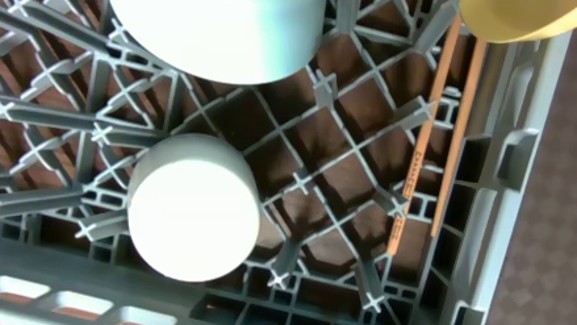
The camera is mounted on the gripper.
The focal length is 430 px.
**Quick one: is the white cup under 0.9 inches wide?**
No

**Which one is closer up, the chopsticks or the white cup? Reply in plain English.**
That would be the white cup.

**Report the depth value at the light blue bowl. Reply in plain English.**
Depth: 7.8 inches.

